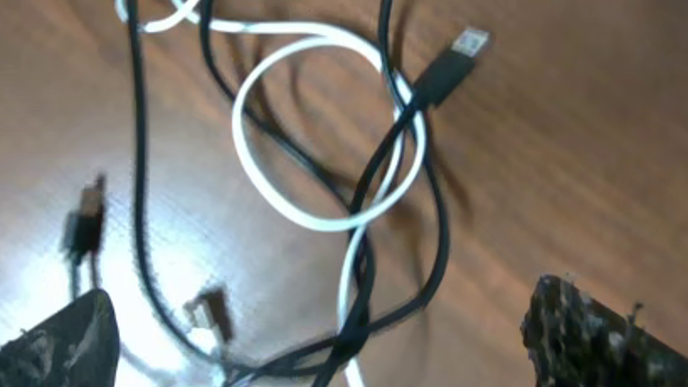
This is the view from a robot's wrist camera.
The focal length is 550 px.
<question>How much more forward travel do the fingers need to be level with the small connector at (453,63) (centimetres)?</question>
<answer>16.4 centimetres.</answer>
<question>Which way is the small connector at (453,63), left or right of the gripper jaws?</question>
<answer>Right.</answer>
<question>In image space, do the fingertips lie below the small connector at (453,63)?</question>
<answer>Yes.</answer>
